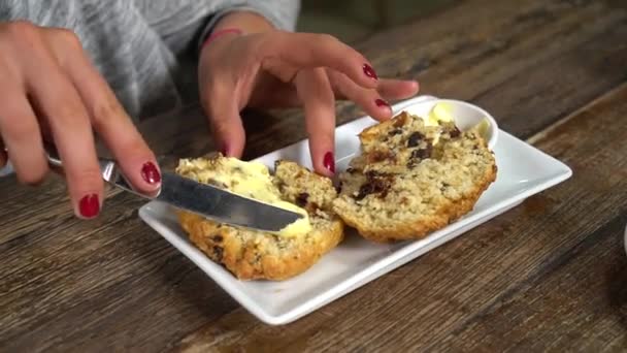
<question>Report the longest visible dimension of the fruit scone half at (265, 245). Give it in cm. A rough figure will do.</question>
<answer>Around 9 cm</answer>
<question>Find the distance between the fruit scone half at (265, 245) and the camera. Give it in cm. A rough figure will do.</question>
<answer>Around 61 cm</answer>
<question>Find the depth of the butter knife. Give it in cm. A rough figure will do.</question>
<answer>Around 62 cm</answer>
